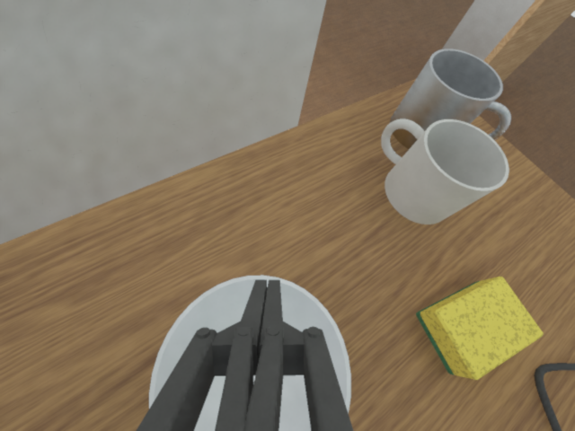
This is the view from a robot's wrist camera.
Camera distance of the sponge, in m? 0.216 meters
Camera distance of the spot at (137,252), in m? 0.235 meters
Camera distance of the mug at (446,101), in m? 0.271 meters
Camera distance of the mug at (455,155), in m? 0.289 meters
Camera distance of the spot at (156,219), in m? 0.251 meters
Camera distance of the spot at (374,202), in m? 0.295 meters
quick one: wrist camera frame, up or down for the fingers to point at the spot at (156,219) Up
